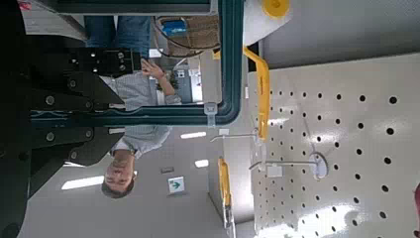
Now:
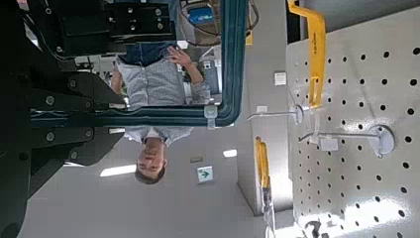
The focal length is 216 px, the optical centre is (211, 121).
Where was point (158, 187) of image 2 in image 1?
[129, 199]
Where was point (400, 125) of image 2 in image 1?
[330, 155]
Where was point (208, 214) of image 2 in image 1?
[179, 226]
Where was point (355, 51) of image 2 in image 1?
[298, 88]
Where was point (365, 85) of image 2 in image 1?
[306, 118]
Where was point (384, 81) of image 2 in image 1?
[319, 117]
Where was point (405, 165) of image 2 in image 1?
[334, 188]
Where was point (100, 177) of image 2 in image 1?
[62, 189]
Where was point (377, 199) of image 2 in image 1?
[317, 216]
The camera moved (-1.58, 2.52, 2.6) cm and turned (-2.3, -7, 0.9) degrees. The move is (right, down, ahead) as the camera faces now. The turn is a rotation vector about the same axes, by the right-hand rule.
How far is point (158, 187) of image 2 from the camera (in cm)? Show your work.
In image 1: (129, 199)
Lens distortion: small
Corrected for the turn = (129, 199) rotated by (2.3, 7, -0.9) degrees = (160, 188)
Shift in x = 160 - 158 = 2 px, too small to triangulate
Depth by eye ≈ 313.3 cm
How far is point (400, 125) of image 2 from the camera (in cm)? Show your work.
In image 1: (330, 155)
Lens distortion: small
Corrected for the turn = (330, 155) rotated by (2.3, 7, -0.9) degrees = (367, 146)
Shift in x = 367 - 400 = -33 px
Pixels from centre = 367 - 211 = 156 px
Depth = (focal length * move right - pixels from centre * move ahead) / shift = (216 * (-1.58) - 156 * 2.6) / (-33) = (-341.28 - 405.6) / (-33) = -746.88 / (-33) = 22.6 cm
